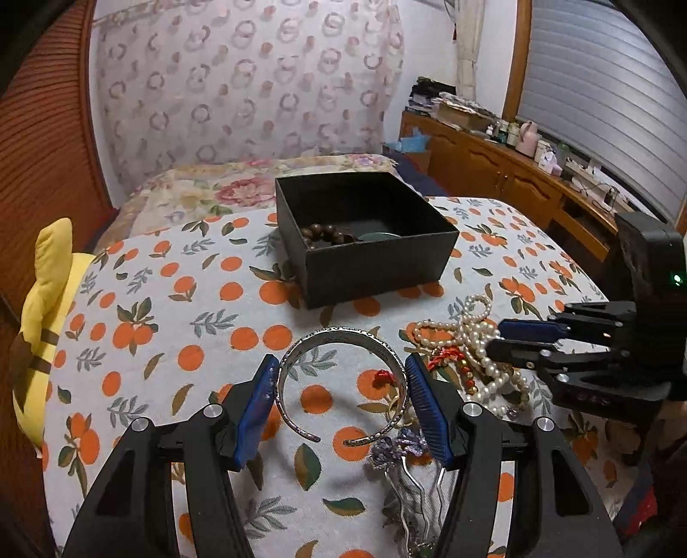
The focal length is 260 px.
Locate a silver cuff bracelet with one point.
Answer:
(339, 344)

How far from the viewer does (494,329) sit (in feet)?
0.599

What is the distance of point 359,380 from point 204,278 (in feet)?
0.522

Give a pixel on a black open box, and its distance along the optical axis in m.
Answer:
(378, 266), 0.192 m

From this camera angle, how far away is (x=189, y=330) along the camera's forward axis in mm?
174

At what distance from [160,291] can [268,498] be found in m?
0.190

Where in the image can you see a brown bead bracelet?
(329, 234)

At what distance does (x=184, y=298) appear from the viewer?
19.5 centimetres

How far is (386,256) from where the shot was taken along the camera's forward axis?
18.6 centimetres

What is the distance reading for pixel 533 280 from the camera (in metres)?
0.259

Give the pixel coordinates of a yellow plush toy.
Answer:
(47, 301)

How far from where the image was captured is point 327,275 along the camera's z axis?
0.586 feet

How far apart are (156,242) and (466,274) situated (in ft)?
1.128

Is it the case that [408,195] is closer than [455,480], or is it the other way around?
[455,480]

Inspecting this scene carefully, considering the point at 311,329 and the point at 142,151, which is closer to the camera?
the point at 311,329

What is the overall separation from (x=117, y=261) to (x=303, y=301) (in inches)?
9.11

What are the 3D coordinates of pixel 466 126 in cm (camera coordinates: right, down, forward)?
(81.1, -109.4, 135.3)

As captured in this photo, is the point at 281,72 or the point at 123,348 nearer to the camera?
the point at 123,348

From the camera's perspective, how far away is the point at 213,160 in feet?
5.339

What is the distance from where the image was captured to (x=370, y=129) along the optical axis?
1.851m

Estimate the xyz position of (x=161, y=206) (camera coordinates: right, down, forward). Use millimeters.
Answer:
(-683, -322, 786)
